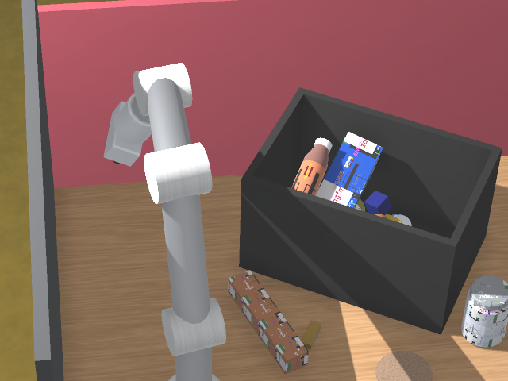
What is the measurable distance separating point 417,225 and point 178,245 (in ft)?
2.246

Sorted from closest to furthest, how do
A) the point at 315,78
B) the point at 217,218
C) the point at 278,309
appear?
the point at 278,309 → the point at 217,218 → the point at 315,78

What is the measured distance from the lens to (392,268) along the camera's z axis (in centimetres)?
262.2

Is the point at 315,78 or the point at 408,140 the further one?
the point at 315,78

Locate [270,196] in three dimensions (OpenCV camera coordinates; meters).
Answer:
(0.027, 0.010, 2.628)

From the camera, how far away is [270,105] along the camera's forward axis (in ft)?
10.250

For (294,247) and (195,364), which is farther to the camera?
(294,247)

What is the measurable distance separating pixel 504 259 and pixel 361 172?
319mm

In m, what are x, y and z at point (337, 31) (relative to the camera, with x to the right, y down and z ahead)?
(0.162, -0.308, 3.011)

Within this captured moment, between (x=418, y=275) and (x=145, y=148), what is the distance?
2.555 ft

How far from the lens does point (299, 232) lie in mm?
2658

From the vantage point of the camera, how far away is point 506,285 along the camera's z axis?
2618 millimetres

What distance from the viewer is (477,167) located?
2.734 m

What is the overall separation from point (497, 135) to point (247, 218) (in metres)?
0.794

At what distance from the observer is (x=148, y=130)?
8.817 feet

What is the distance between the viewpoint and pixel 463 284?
9.074ft

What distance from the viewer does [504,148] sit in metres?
3.294
